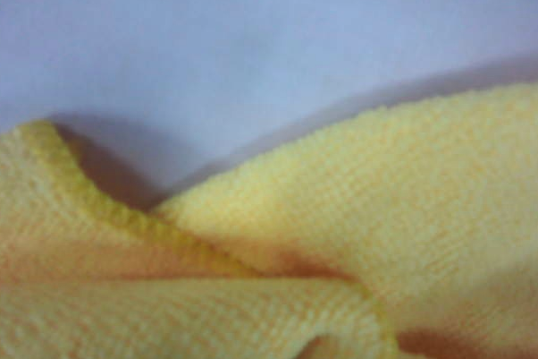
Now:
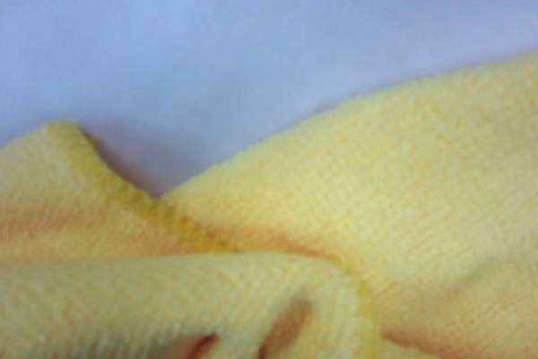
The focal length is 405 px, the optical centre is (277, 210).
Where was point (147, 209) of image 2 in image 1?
moved
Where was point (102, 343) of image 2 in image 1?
moved
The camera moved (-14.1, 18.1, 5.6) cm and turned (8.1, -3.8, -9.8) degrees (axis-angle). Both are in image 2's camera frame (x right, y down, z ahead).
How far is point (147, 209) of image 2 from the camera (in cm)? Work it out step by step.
Same point in image 1: it moved, so can't triangulate
Depth by eye ≈ 8.9 cm
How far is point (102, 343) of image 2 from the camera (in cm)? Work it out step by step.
Same point in image 1: it moved, so can't triangulate
Depth by eye ≈ 6.8 cm
